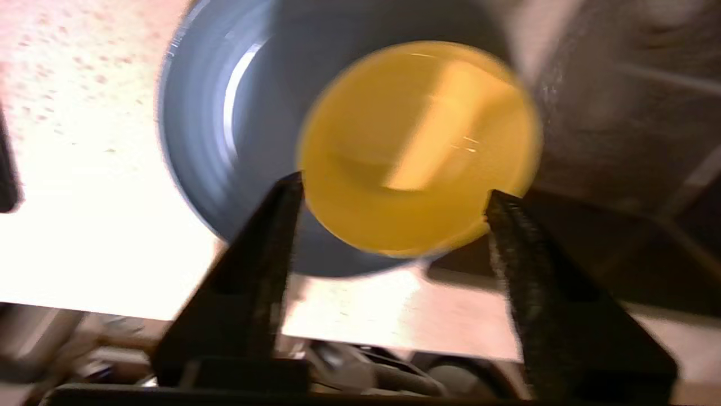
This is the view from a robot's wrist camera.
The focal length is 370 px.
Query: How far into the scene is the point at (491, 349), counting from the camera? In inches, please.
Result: ~15.8 inches
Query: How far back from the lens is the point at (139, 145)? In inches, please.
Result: ~9.0 inches
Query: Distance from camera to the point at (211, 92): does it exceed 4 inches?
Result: yes
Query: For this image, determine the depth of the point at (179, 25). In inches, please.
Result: ~7.7 inches
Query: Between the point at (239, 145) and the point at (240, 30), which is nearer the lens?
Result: the point at (240, 30)
